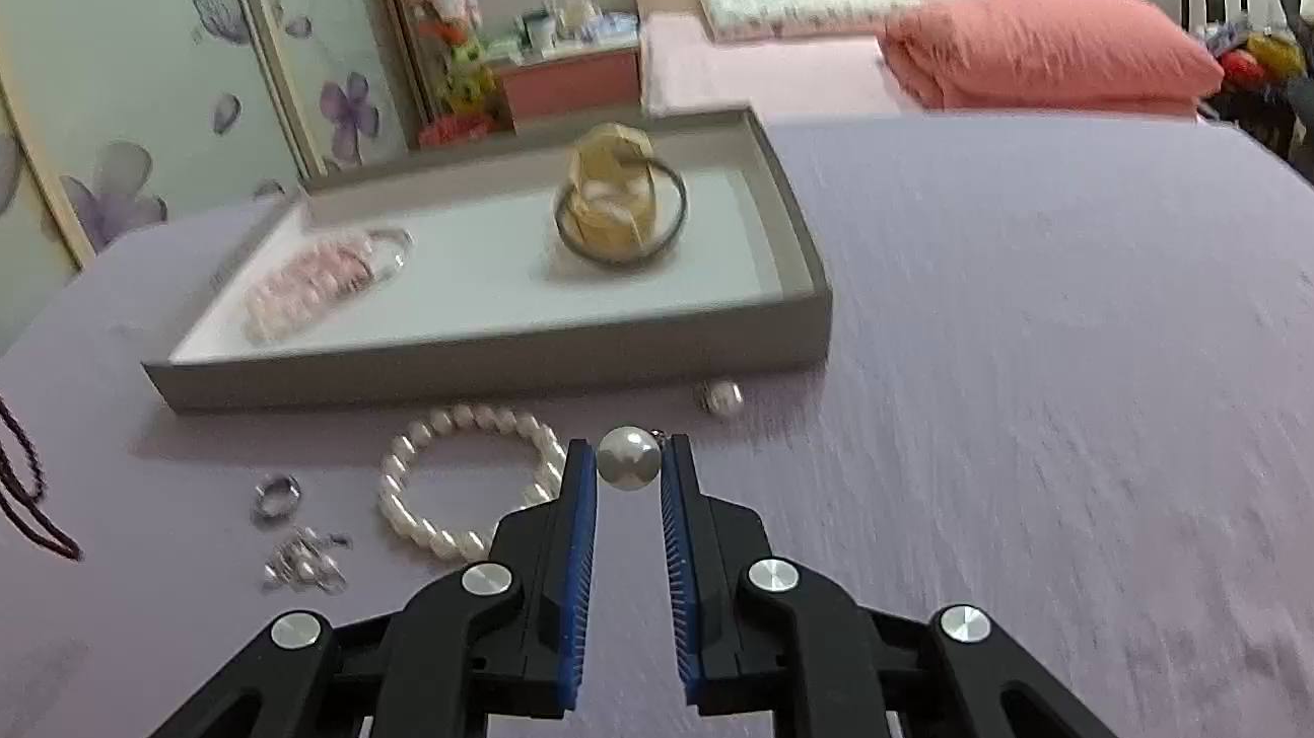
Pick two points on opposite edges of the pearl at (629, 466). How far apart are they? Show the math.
Real size ≈ 1.3 cm
Opposite edges: (629, 426), (629, 489)
Size in the image = 489 - 426 = 63 px
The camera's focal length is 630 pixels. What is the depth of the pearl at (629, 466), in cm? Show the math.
Depth = focal length * real size / size in the image = 630 * 1.3 / 63 = 13.0 cm
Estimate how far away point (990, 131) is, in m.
0.383
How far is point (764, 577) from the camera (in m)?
0.077
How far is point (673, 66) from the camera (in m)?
1.577
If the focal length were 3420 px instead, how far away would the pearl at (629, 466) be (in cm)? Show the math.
Depth = focal length * real size / size in the image = 3420 * 1.3 / 63 = 70.6 cm
